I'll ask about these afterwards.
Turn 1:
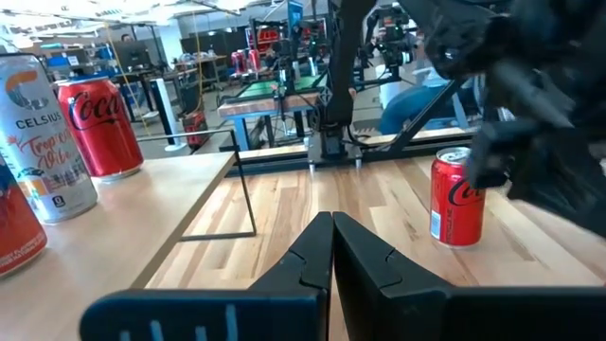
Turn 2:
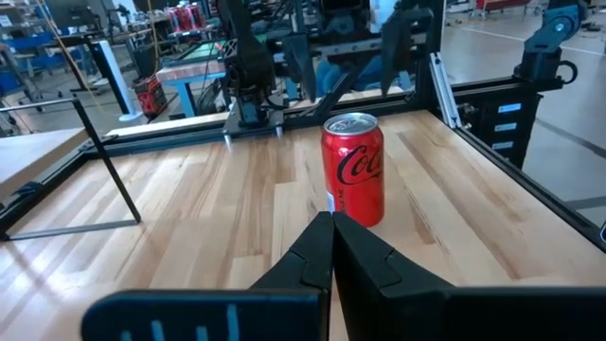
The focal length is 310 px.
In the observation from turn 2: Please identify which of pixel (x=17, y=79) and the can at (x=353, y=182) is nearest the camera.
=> The can at (x=353, y=182) is nearer the lens.
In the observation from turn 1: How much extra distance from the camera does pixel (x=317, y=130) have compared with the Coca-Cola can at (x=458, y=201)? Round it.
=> That's about 13 inches.
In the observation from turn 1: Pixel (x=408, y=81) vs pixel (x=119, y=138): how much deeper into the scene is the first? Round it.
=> Roughly 54 inches.
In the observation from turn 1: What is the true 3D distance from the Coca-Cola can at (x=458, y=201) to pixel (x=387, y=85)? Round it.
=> approx 63 inches
